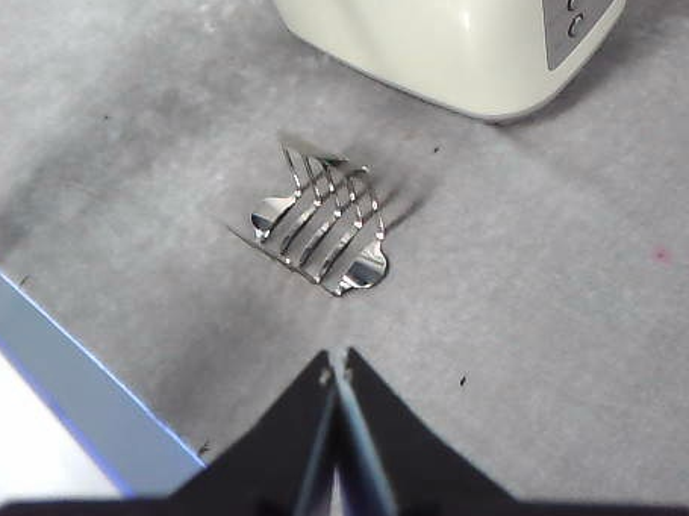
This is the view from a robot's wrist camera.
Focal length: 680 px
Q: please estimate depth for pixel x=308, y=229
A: 0.469 m.
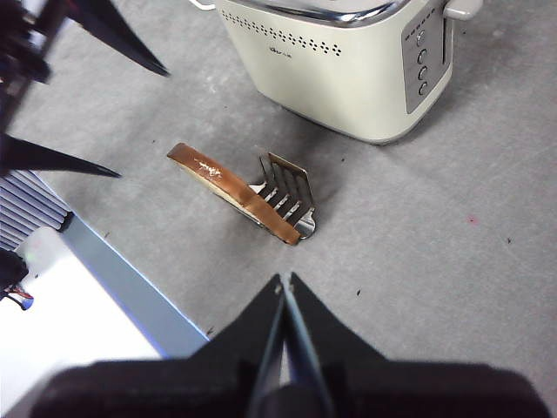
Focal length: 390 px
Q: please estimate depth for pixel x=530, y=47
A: 0.467 m.
